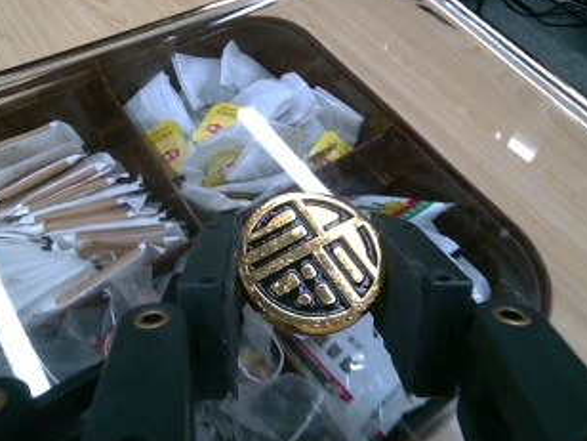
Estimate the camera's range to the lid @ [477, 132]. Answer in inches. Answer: 12.8in.
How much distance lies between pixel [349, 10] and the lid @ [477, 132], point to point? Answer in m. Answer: 0.169m.
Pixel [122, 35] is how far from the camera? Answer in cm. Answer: 34.7cm.
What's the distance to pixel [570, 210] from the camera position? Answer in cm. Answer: 29.6cm.
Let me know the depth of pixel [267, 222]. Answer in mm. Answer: 96mm.
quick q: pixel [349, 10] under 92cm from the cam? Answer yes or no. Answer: Yes.
